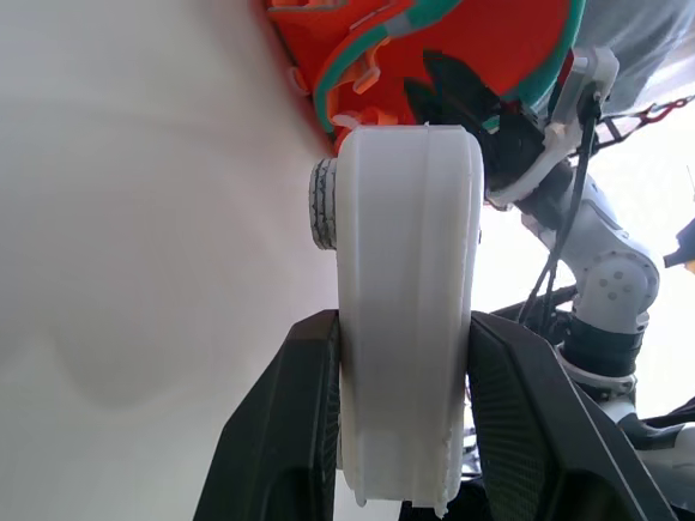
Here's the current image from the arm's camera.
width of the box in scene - 2.3 centimetres
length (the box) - 7.7 centimetres
